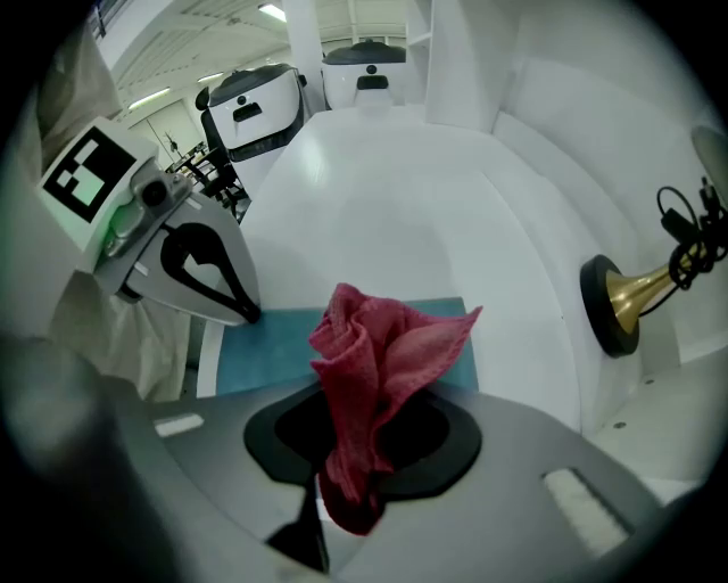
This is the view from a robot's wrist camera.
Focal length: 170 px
Could you work out the distance between pixel 295,387 and the notebook at 267,347? Use mm. Roughly is fine. Just the number.
Answer: 70
For the log: distance between pixel 217,228 and pixel 370,233? Use mm. Roughly is fine. Just the number.
Answer: 141
Okay, pixel 274,358 versus pixel 370,233: which one's closer to the camera?
Answer: pixel 274,358
The notebook at 267,347 further away than pixel 295,387? Reply YES or NO.
Answer: YES.
Please tell me the depth of pixel 298,142 as seen from the camera. Use mm. Roughly is fine. Just the number.
Answer: 324
What's the camera's distance to pixel 217,228? Use mm. Roughly is fine. Just the number.
Answer: 102
